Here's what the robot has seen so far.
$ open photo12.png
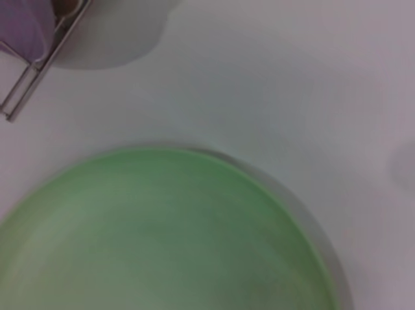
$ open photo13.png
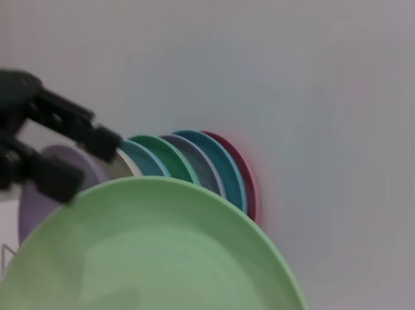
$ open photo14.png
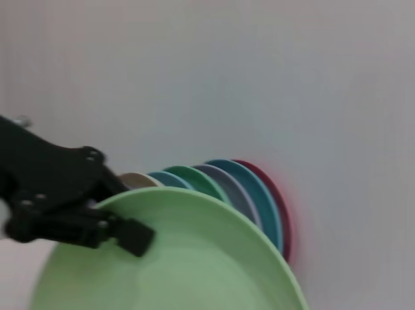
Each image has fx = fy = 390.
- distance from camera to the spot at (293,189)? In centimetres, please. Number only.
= 50.2
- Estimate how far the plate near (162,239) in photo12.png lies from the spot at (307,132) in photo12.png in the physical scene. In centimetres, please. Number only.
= 10.4
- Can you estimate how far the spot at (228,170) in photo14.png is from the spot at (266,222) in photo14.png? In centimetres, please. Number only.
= 8.9
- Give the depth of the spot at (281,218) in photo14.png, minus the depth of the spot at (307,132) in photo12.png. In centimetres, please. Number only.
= 26.4
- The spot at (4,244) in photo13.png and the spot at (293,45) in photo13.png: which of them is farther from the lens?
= spot at (4,244) in photo13.png
